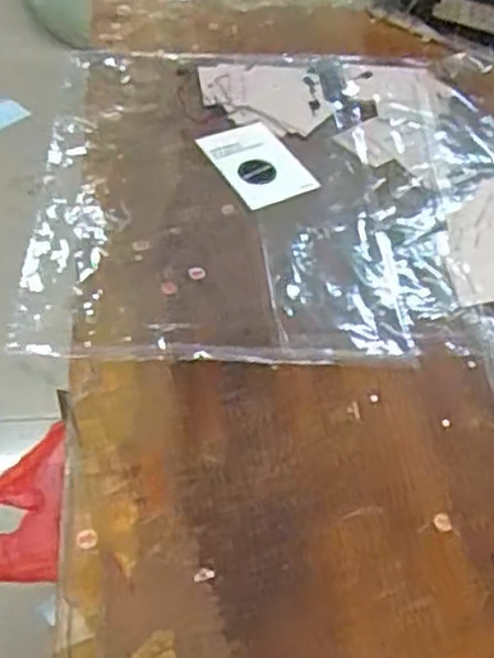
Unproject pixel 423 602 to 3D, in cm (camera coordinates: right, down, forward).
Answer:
(8.6, 13.3, 40.6)

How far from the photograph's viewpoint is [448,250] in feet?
1.865

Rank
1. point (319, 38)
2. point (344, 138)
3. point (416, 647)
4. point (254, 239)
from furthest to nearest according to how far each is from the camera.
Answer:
point (319, 38)
point (344, 138)
point (254, 239)
point (416, 647)

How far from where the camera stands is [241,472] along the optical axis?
1.471 ft

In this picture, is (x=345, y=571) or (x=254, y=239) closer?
(x=345, y=571)

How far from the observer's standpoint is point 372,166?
2.099ft

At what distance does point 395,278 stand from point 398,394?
9.8 cm

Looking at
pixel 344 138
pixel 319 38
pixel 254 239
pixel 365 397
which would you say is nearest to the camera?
pixel 365 397

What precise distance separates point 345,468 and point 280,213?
216 mm

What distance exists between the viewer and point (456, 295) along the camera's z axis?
543 millimetres

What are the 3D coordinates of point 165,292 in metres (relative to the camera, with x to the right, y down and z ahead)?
(-0.053, -0.024, 0.531)

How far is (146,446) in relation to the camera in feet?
1.480

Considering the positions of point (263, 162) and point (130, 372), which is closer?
point (130, 372)

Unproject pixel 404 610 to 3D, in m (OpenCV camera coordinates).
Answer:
(0.076, 0.136, 0.403)

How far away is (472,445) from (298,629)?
0.496 ft

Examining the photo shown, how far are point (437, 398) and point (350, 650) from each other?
0.163 m

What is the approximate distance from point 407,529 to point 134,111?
408 millimetres

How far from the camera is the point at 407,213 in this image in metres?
0.601

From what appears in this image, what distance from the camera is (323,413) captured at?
47.7 centimetres

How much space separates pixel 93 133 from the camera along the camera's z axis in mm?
635

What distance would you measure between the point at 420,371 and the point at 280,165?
211 mm

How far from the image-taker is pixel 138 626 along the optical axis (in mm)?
388

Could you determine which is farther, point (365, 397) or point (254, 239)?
point (254, 239)
